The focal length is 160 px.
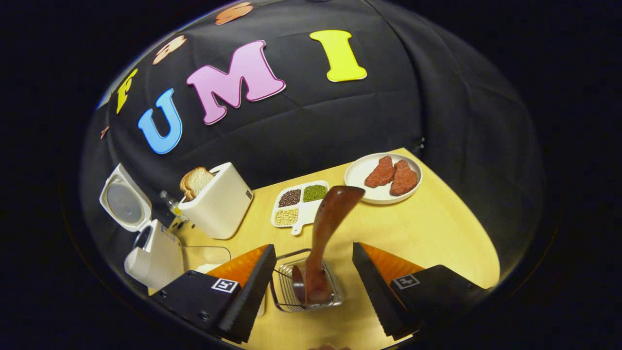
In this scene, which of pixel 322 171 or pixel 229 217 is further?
pixel 322 171

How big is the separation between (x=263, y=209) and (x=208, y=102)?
51.4cm

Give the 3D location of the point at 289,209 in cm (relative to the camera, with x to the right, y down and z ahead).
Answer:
(-5.7, 9.1, 39.8)

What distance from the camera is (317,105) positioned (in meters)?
0.507

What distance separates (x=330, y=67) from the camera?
42.2 cm

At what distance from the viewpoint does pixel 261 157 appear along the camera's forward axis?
59.9cm

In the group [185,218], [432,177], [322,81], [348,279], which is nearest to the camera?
[348,279]

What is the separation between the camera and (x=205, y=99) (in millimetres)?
427

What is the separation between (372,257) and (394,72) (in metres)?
0.728

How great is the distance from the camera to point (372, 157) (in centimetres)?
45.3

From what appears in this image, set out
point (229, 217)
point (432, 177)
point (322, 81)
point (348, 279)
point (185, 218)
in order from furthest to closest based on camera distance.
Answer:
point (185, 218) → point (322, 81) → point (229, 217) → point (432, 177) → point (348, 279)

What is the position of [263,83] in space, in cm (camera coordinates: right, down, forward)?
(-17.1, -38.4, 43.5)

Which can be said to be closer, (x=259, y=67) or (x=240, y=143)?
(x=259, y=67)

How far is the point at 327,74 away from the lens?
1.440 feet

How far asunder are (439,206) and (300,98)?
0.558 metres

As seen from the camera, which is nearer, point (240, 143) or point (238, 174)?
point (238, 174)

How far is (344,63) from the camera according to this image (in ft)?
1.357

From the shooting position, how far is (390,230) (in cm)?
25.5

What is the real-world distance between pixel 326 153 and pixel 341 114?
0.187 m

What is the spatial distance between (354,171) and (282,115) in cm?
33.9

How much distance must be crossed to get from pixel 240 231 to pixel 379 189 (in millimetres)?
400

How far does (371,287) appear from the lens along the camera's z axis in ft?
0.258

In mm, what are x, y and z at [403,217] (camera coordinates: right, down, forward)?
(185, 90, 267)
